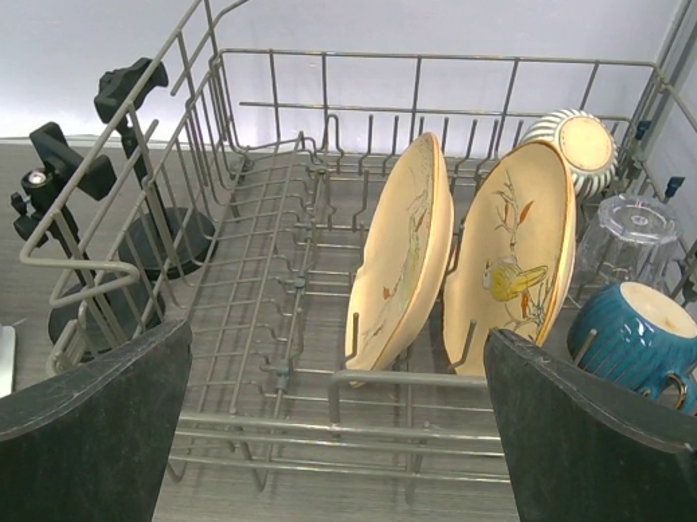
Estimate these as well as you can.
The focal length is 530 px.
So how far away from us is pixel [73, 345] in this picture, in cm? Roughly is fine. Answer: 33
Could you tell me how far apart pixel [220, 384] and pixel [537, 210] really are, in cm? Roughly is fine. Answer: 29
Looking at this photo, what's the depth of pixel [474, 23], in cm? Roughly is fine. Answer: 65
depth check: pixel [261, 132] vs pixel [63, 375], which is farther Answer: pixel [261, 132]
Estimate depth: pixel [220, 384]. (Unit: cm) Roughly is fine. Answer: 43
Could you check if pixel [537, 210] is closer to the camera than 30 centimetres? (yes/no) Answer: No.
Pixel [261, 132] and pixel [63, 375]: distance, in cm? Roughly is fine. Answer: 70
